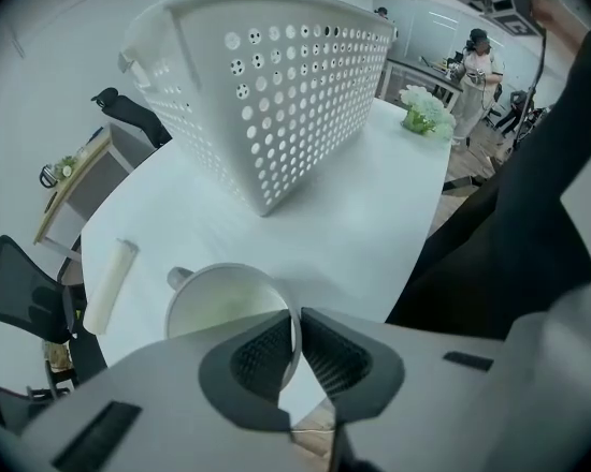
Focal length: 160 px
Report the depth value at the spot at 393,284. Roughly is fine. Tell me briefly.

0.17 m or so.

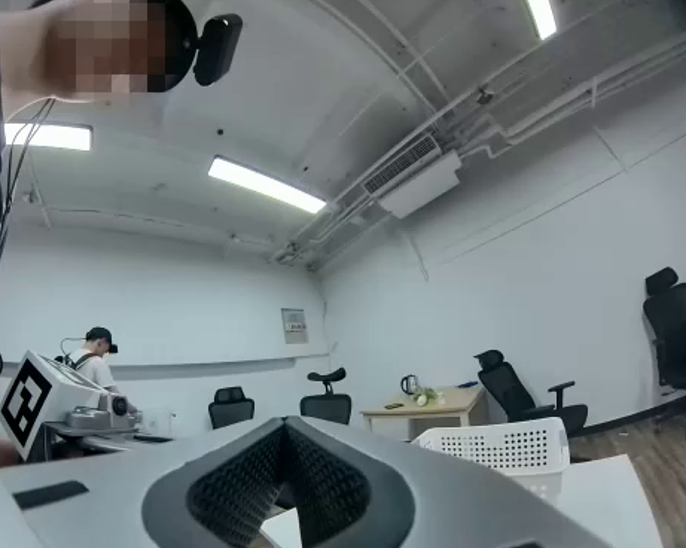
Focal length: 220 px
Report the depth value at the spot at 301,130. Roughly is fine. Tell me briefly.

2.17 m or so.

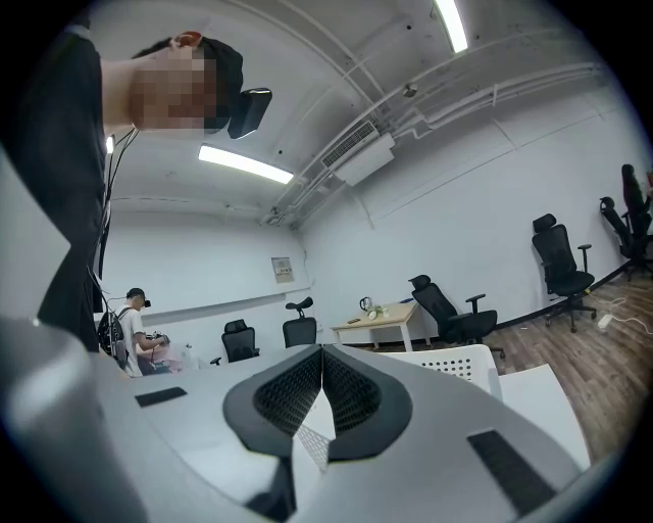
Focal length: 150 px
Report the depth value at the spot at 459,258. Roughly is fine. Tell me briefly.

1.67 m or so.

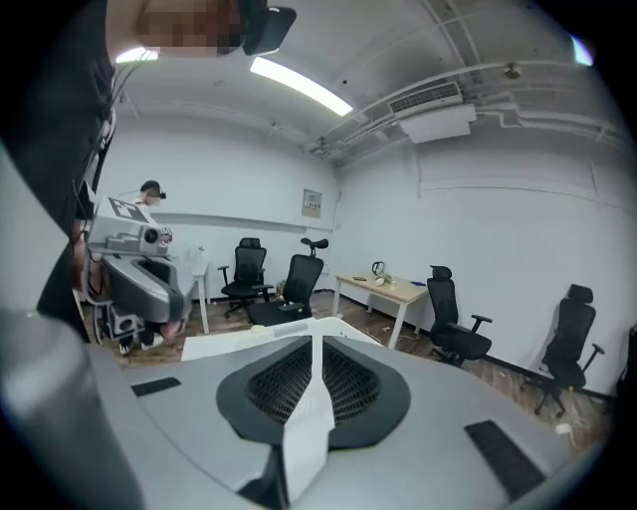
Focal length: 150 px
Report the depth value at the spot at 253,168. Roughly is fine. Tell me briefly.

2.26 m or so.

